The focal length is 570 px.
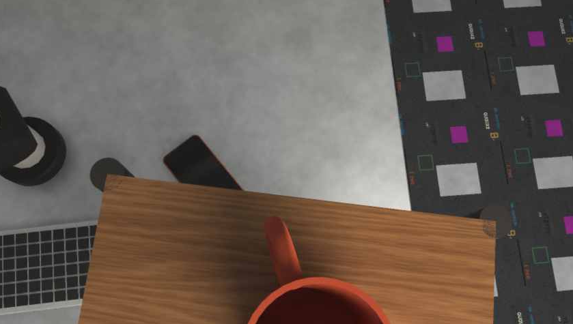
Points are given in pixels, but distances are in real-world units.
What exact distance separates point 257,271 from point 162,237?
0.208ft

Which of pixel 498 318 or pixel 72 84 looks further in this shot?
pixel 498 318

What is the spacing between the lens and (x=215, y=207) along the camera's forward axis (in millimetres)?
362

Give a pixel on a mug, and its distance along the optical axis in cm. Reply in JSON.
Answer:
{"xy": [310, 299], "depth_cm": 34.7}

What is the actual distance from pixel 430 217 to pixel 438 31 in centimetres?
143.4

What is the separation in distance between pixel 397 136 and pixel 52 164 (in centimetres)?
56.7

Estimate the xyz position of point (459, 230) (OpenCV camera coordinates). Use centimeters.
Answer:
(11.1, 4.4, 36.5)

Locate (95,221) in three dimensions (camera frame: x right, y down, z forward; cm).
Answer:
(-30.3, 9.4, 90.4)

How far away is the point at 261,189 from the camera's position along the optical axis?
0.94 metres

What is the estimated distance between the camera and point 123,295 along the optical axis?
0.35m

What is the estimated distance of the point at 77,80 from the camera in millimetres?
972

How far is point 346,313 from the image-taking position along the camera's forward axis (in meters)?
0.35

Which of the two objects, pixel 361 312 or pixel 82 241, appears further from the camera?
pixel 82 241

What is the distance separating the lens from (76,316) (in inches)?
34.76

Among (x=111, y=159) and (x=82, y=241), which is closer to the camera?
(x=111, y=159)

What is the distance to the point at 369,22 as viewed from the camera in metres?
1.02

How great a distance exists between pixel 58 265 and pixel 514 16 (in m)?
1.46

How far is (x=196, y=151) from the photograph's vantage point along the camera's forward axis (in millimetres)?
944
